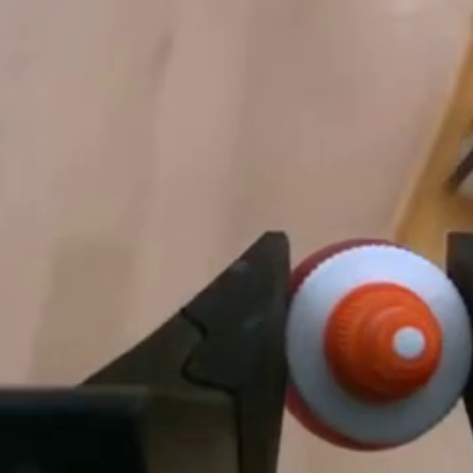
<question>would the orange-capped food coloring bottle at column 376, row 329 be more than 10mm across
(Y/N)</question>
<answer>Y.</answer>
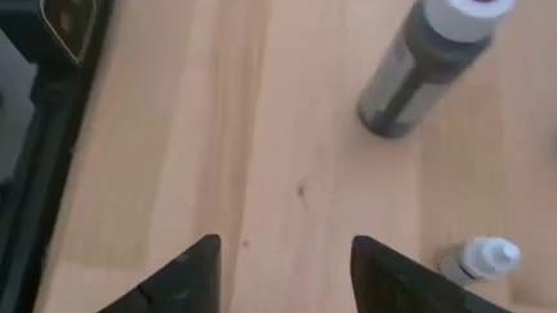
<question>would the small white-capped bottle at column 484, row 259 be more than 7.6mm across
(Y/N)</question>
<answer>Y.</answer>
